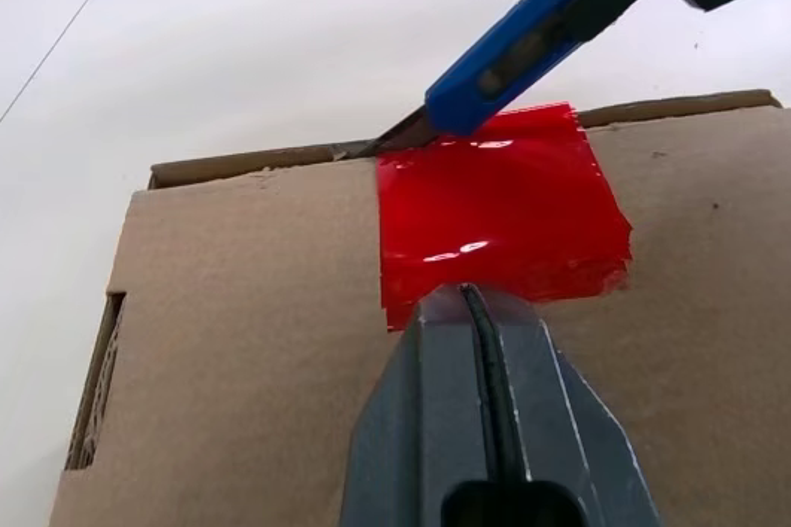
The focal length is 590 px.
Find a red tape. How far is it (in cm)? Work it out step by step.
Position in the image: (477, 218)
Opposite edges: (380, 233), (611, 193)
Size in pixels = √((611 - 380)² + (233 - 193)²) = 234 px
Physical size ≈ 4.8 cm
Distance = focal length × physical size / size in pixels = 590 × 4.8 / 234 = 12.1 cm
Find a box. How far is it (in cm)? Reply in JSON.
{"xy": [742, 359], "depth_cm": 10.0}
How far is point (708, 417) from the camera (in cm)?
9.4
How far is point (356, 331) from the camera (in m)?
0.108
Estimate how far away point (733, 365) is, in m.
0.099
